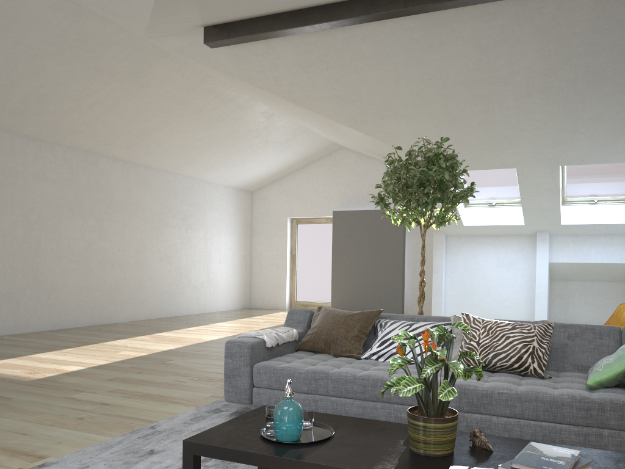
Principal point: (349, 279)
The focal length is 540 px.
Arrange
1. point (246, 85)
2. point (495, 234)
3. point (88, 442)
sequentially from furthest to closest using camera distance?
point (495, 234) → point (246, 85) → point (88, 442)

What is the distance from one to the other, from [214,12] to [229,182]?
7000mm

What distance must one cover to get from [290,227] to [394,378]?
35.8ft

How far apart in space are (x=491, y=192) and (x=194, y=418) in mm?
7130

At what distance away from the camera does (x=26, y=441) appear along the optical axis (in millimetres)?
3040

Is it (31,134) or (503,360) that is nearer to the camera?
(503,360)

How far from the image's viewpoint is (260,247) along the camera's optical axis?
42.2ft

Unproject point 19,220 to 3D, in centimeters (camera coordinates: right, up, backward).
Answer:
(-461, 83, -754)

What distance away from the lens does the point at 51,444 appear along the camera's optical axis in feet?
9.83

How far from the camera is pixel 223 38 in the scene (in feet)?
19.5

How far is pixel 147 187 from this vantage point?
9777 mm

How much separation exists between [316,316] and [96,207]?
627 centimetres

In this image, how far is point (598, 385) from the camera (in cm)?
277

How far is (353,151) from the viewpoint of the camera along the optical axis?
11.9 meters

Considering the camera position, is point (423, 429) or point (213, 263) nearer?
point (423, 429)

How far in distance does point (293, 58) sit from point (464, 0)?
222 cm

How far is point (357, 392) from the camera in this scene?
308 cm

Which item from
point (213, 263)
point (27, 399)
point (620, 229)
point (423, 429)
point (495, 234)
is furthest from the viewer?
point (213, 263)

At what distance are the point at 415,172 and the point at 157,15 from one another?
2.77 m

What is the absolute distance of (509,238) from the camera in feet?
32.4

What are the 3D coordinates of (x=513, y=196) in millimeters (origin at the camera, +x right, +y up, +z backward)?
(2807, 1426, -9293)

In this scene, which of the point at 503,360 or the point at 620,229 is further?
the point at 620,229

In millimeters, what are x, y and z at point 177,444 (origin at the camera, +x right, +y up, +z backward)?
(-965, -920, -3026)
